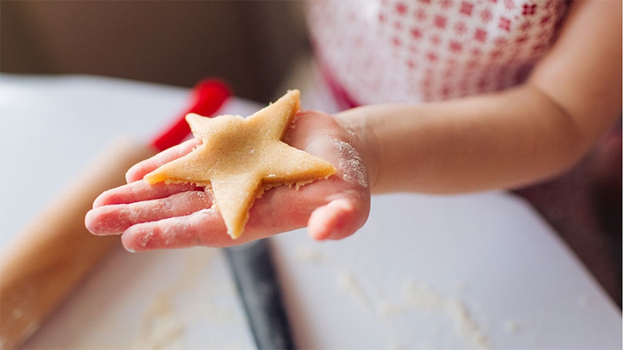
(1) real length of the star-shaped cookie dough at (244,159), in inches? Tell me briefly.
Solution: Roughly 3.1 inches at its longest.
